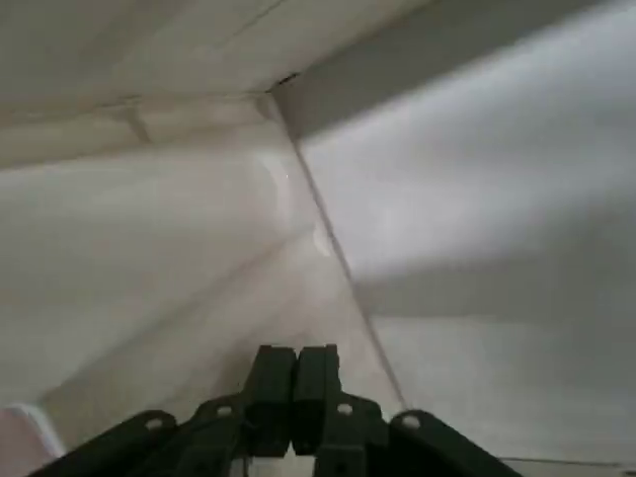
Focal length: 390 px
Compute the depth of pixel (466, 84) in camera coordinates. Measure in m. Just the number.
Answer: 0.164
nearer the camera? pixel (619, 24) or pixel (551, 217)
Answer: pixel (619, 24)
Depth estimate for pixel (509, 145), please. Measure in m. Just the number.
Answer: 0.165
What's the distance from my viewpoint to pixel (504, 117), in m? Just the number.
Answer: 0.162
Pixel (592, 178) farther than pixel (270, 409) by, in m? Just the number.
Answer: 0.051
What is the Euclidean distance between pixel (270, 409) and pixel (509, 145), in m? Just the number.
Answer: 0.141
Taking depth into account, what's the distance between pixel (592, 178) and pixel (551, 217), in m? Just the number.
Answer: 0.021
